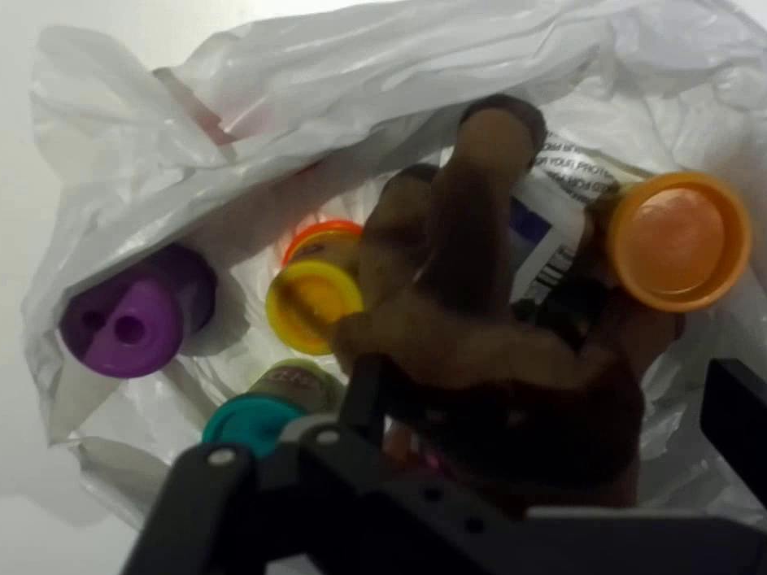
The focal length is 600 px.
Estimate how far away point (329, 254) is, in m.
0.228
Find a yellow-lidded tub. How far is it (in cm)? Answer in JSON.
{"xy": [315, 307], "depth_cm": 22.3}
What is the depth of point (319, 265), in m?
0.219
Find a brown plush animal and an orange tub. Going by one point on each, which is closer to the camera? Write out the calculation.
Brown plush animal: pixel (471, 341), depth ≈ 15.8 cm
Orange tub: pixel (678, 241), depth ≈ 21.5 cm
Comparison: 15.8 < 21.5
Closer: brown plush animal
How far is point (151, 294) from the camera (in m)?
0.219
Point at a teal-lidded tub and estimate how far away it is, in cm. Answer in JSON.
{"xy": [248, 422], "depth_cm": 24.0}
